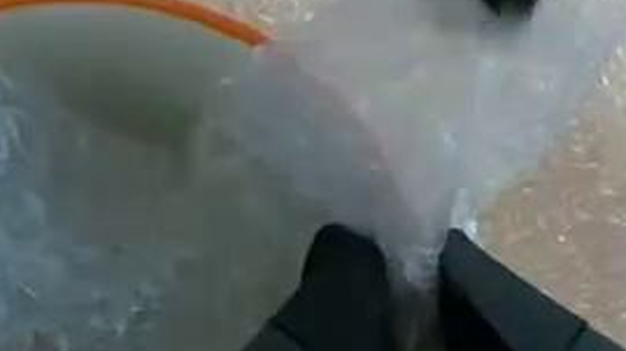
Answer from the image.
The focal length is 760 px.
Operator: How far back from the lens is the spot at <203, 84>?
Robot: 0.160 metres
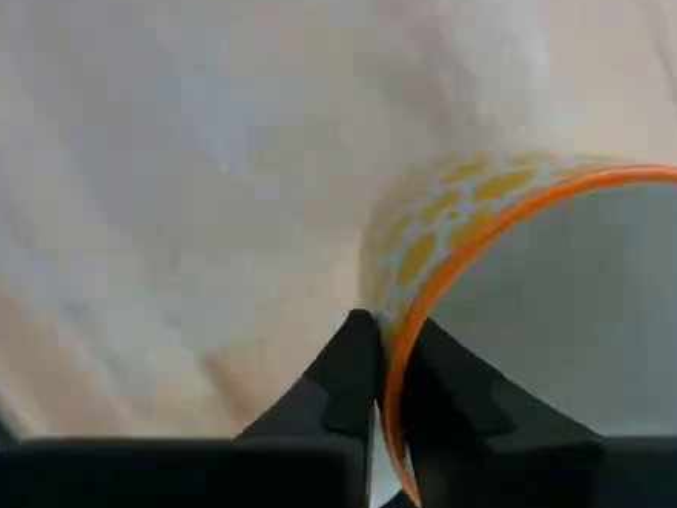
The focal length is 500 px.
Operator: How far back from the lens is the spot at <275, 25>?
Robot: 0.208 metres
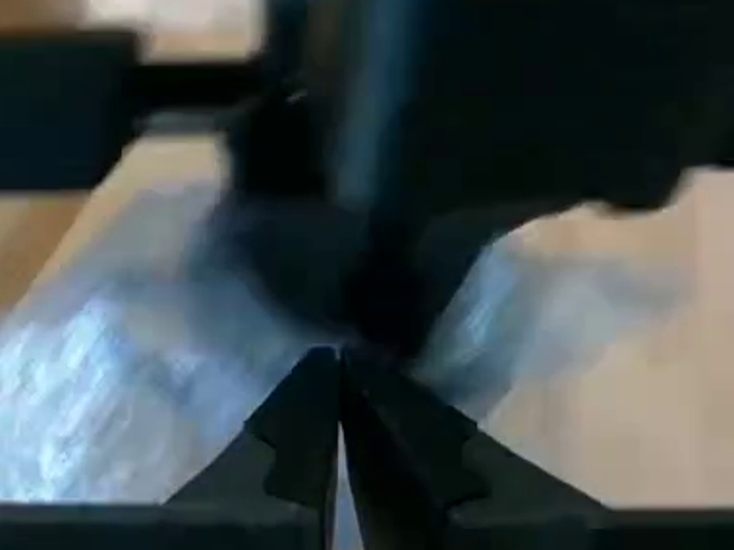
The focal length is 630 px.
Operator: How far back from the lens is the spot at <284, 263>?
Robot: 0.153 metres
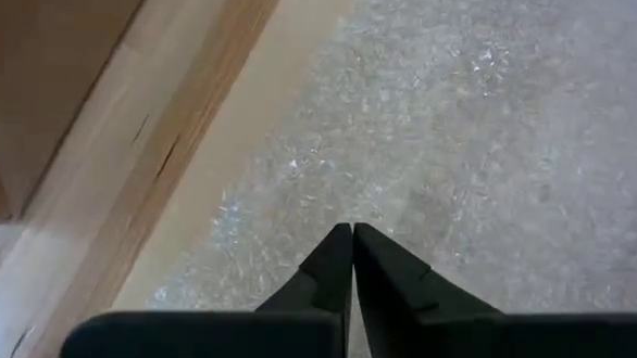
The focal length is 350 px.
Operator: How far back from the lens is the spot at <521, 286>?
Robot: 0.133 metres
